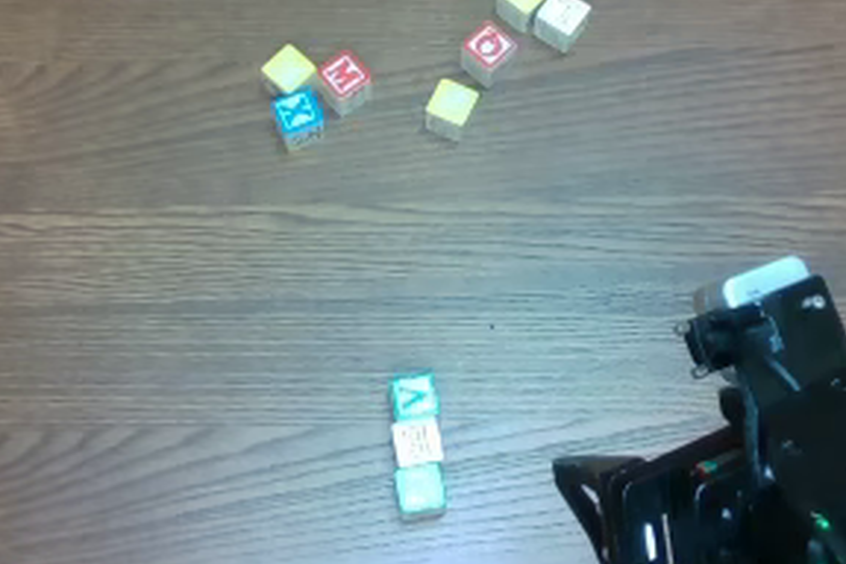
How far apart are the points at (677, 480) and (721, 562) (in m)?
0.037
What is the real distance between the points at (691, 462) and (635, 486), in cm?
2.4
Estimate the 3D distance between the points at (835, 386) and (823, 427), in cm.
1.7
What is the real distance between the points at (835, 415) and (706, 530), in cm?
10.5
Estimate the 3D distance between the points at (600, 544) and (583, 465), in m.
0.034
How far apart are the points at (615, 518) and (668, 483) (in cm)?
2.5
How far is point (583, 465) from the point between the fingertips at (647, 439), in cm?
6.4
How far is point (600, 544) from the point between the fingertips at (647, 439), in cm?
7.2
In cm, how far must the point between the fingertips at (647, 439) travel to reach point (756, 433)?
9.1
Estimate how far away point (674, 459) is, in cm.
52.8
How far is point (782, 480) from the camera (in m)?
0.421
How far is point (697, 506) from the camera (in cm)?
50.9
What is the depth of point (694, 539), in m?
0.514
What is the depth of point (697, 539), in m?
0.512
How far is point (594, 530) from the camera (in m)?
0.574
